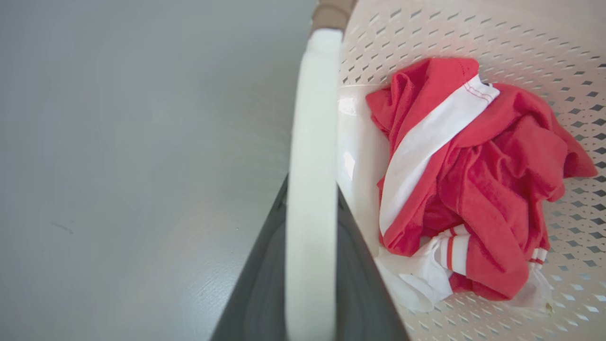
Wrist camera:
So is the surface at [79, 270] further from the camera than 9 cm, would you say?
Yes.

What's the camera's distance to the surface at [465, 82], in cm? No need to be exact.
I'd estimate 16 cm.

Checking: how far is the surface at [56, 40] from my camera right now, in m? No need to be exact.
It's roughly 0.17 m from the lens.

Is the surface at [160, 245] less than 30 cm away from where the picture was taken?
Yes.

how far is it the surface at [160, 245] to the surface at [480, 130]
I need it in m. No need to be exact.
About 0.26 m.

